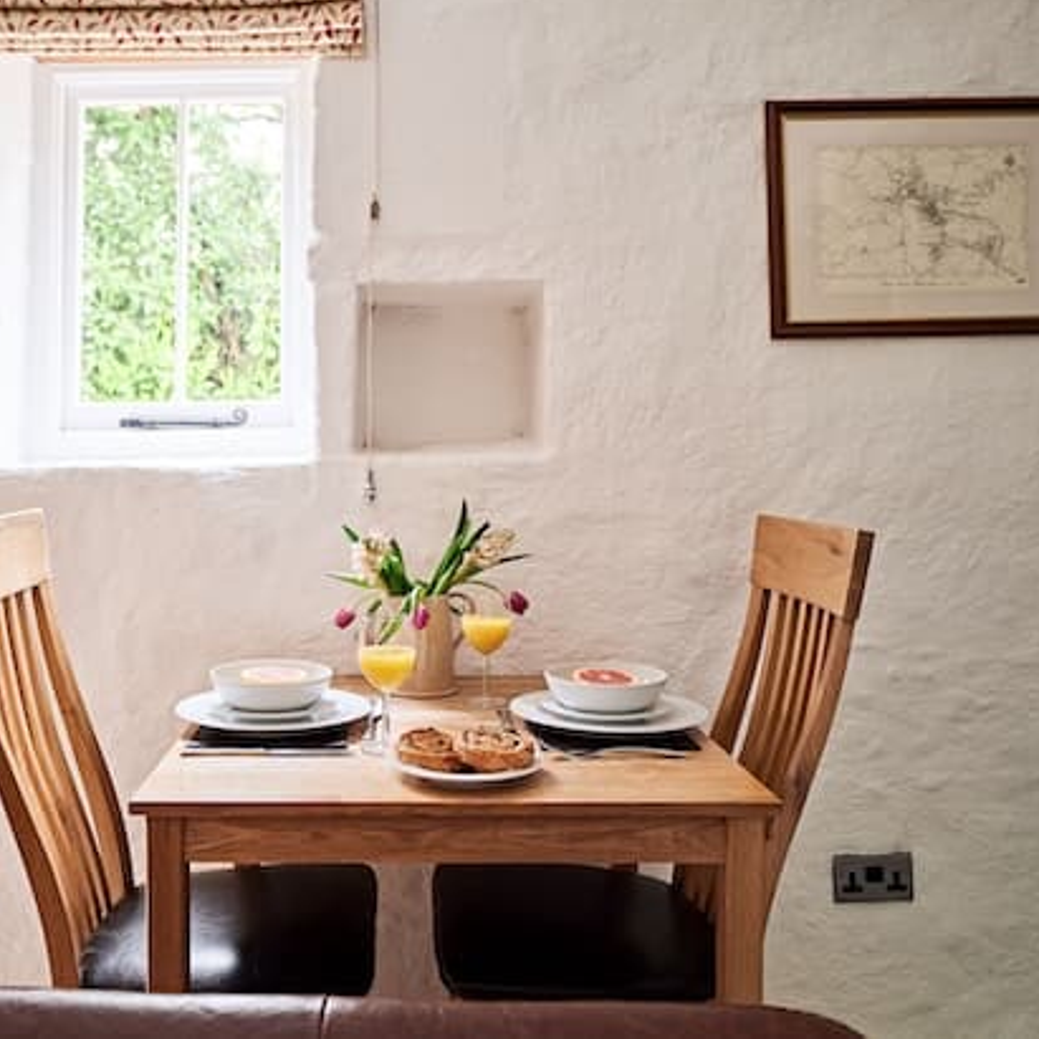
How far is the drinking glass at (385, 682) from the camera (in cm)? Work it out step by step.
Opposite edges: (367, 644), (382, 753)
Real size ≈ 16.5 cm
Size in pixels = √((382 − 367)² + (753 − 644)²) = 110 px
Focal length ≈ 1060 px
Distance = focal length × real size ÷ size in pixels = 1060 × 16.5 ÷ 110 = 159.0 cm
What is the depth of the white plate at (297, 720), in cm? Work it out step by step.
Opposite edges: (174, 713), (372, 709)
Real size ≈ 27.8 cm
Size in pixels = √((372 − 174)² + (713 − 709)²) = 198 px
Distance = focal length × real size ÷ size in pixels = 1060 × 27.8 ÷ 198 = 148.8 cm
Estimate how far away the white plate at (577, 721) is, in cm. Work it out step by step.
Opposite edges: (510, 710), (707, 717)
Real size ≈ 27.4 cm
Size in pixels = √((707 − 510)² + (717 − 710)²) = 197 px
Distance = focal length × real size ÷ size in pixels = 1060 × 27.4 ÷ 197 = 147.4 cm
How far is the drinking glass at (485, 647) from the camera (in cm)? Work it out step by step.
Opposite edges: (486, 612), (486, 710)
Real size ≈ 15.3 cm
Size in pixels = 710 − 612 = 98 px
Distance = focal length × real size ÷ size in pixels = 1060 × 15.3 ÷ 98 = 165.5 cm
